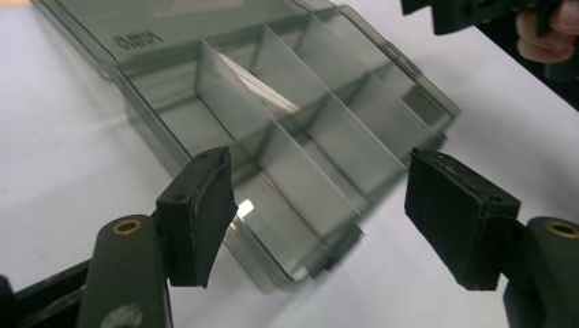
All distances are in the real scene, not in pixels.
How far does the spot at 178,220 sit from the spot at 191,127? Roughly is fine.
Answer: It comes to 128 mm.
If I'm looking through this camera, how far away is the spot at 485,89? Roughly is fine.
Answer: About 352 mm.
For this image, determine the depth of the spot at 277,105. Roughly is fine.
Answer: The spot at 277,105 sits about 188 mm away.
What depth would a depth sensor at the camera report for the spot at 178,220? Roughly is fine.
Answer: The camera is 64 mm from the spot at 178,220.
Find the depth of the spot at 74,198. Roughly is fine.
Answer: Roughly 141 mm from the viewpoint.
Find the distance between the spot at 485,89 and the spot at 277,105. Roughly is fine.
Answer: It's about 298 mm.
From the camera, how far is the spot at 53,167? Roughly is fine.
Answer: The spot at 53,167 sits about 145 mm away.
